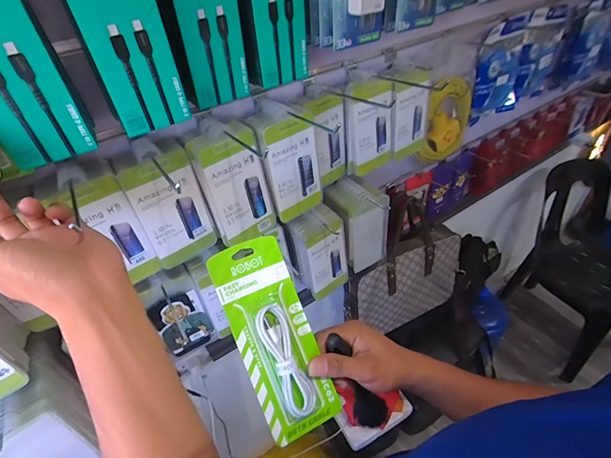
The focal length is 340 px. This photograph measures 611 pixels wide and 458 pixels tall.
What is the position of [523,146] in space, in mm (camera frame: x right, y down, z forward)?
(694, -262, 1075)

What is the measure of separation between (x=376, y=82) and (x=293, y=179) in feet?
0.71

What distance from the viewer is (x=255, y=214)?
1.729 feet

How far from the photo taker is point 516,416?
26.6 centimetres

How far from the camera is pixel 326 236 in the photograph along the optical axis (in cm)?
62.7

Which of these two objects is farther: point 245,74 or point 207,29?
point 245,74

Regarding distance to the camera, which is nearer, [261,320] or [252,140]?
[261,320]

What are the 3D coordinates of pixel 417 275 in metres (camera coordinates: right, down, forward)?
(0.304, 0.127, 0.916)

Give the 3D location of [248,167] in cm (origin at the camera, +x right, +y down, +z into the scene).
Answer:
(-8.2, -8.9, 49.0)

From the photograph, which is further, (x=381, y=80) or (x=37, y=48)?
(x=381, y=80)

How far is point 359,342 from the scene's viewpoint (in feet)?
1.23

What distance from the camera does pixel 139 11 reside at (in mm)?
306

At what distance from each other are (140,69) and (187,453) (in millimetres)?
347

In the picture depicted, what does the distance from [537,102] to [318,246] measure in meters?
0.92

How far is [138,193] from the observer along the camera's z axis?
0.43 m

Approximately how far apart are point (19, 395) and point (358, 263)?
588mm

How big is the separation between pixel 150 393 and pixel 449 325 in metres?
1.02

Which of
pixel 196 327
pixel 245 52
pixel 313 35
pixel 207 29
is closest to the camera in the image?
pixel 207 29

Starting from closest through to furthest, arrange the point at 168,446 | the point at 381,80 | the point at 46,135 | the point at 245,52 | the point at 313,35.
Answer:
the point at 168,446 → the point at 46,135 → the point at 245,52 → the point at 313,35 → the point at 381,80

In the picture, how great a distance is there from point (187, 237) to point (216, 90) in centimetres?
21.3

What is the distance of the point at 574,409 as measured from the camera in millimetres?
239

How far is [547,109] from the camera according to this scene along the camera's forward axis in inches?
42.96

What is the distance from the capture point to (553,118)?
1096 millimetres
